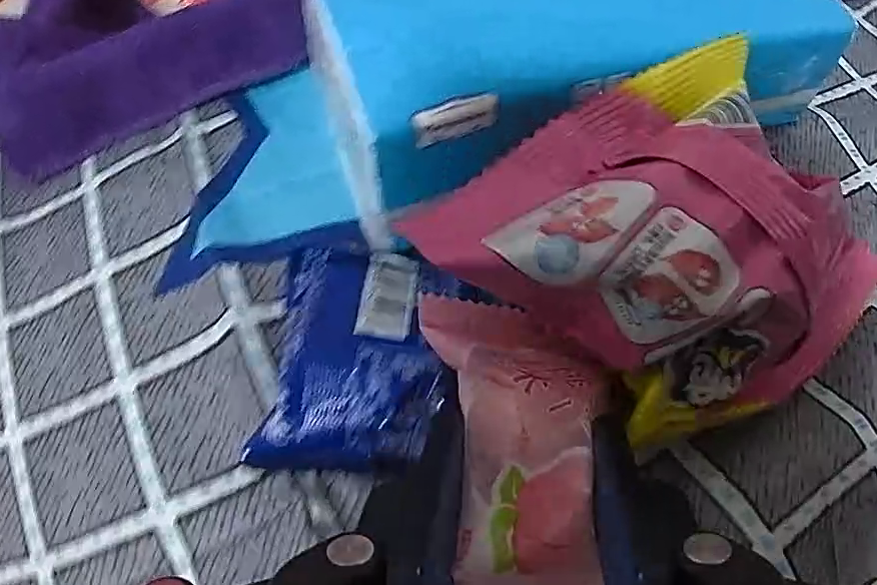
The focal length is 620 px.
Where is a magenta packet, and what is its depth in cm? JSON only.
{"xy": [632, 229], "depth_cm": 10.4}
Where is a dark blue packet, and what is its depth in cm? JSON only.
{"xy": [359, 375], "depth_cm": 13.3}
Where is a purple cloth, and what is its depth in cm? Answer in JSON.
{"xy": [86, 71], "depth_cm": 15.5}
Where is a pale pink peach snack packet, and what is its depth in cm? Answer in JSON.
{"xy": [532, 402], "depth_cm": 11.7}
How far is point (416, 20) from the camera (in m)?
0.135
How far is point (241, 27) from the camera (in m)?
0.175
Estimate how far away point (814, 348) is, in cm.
13.4
